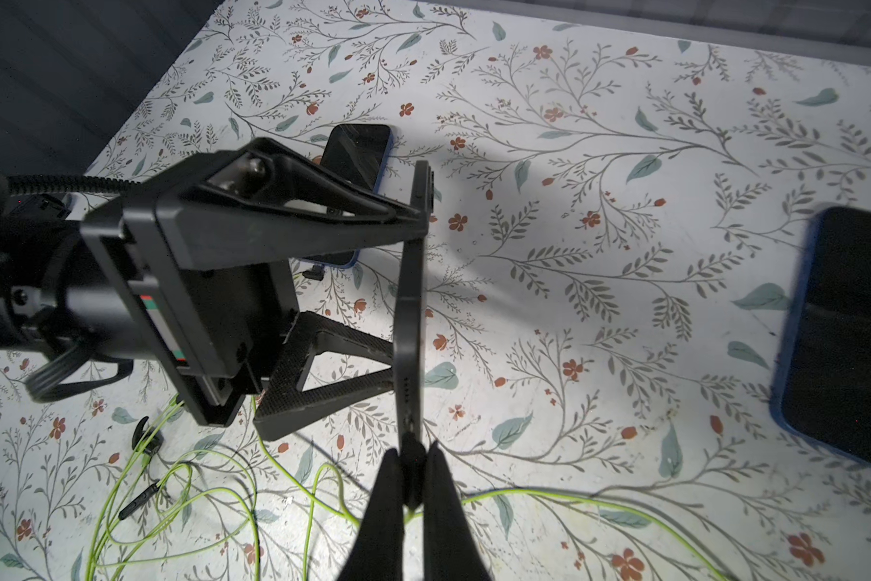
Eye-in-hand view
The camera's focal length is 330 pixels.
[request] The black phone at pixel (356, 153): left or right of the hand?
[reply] Left
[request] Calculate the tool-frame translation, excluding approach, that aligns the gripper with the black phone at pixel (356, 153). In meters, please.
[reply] Left by 0.065 meters and up by 0.048 meters
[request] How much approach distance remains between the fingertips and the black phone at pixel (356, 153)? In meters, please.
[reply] About 0.284 meters
